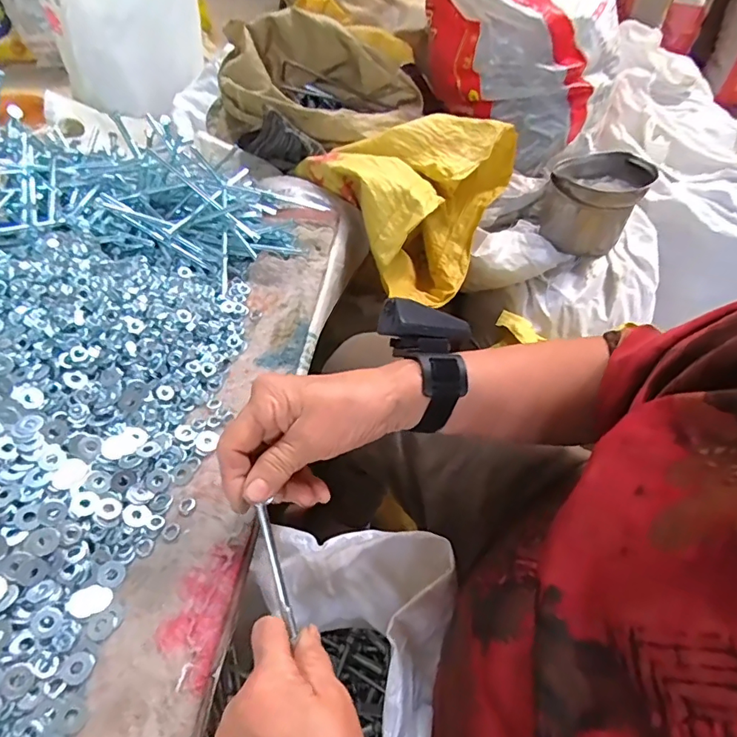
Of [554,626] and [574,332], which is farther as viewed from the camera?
[574,332]

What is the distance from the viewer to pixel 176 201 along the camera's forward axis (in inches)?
23.14

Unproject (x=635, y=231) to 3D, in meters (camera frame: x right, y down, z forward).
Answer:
(0.449, -0.231, 0.822)

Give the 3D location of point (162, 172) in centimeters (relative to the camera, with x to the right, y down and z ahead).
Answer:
(-23.7, -22.4, 55.5)

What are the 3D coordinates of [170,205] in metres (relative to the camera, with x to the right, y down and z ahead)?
(-0.242, -0.198, 0.590)

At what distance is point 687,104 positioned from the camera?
115.3 cm

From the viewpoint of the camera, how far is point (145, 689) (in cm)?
31.0

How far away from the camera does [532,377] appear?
0.359 meters

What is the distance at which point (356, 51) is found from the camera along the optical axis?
728 millimetres

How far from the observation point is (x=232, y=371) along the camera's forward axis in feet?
1.529

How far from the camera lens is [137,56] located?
1.066m

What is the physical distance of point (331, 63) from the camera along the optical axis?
30.02 inches

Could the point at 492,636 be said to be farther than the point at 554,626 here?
Yes

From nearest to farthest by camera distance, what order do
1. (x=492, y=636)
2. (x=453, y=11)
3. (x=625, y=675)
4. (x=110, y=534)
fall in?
(x=625, y=675) → (x=492, y=636) → (x=110, y=534) → (x=453, y=11)

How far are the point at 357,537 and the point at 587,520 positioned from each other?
0.249 metres

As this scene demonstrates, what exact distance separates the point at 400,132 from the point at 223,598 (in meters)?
0.587

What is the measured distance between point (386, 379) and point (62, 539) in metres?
0.265

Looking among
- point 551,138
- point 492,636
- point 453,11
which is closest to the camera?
point 492,636

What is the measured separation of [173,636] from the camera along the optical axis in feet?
1.076

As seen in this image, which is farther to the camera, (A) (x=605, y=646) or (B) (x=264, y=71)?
(B) (x=264, y=71)

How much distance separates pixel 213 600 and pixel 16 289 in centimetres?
33.0

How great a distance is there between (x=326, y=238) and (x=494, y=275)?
0.989ft

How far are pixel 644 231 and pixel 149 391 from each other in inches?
31.86
